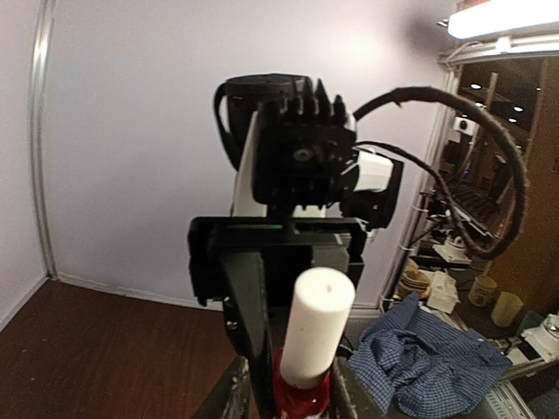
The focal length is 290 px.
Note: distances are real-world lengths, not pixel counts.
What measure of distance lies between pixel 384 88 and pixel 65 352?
3.020 feet

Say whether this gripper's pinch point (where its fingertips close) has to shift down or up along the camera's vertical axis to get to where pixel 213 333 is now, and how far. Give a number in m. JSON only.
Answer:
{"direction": "down", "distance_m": 0.217}

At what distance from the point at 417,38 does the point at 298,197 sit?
26.90 inches

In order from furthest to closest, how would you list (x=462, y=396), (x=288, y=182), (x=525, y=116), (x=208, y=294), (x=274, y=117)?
(x=525, y=116) → (x=462, y=396) → (x=208, y=294) → (x=288, y=182) → (x=274, y=117)

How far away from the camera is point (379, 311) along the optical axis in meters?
0.819

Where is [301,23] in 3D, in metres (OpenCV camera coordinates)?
(0.031, -0.424, 0.543)

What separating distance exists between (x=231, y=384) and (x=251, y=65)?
0.624 meters

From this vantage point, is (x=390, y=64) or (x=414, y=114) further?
(x=414, y=114)

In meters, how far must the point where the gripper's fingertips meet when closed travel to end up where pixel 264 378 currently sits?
0.018

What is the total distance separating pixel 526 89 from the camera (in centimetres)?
263.1

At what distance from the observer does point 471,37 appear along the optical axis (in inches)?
16.44

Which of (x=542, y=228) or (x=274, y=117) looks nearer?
(x=274, y=117)

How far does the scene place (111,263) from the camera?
696 mm

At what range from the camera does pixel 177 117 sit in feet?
1.944

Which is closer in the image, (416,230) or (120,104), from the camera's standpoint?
(120,104)

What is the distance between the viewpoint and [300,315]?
70 mm

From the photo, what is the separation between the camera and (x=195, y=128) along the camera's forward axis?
23.83 inches

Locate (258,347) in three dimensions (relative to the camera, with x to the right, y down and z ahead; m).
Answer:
(-0.012, 0.053, 0.113)

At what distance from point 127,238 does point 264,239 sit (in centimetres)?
66.4

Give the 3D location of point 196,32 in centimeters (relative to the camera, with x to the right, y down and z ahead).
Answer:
(-19.8, -40.2, 53.0)

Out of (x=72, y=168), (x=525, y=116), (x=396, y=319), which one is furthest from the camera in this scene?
(x=525, y=116)

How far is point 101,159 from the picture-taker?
604 millimetres

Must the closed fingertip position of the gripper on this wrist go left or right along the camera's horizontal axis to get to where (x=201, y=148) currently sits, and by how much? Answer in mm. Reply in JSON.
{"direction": "left", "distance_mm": 192}

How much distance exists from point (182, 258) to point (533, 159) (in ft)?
9.182

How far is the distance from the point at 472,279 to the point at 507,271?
48.9 centimetres

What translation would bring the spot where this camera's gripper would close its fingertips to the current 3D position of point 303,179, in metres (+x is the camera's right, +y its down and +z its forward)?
(0.005, -0.068, 0.022)

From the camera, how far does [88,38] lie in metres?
0.498
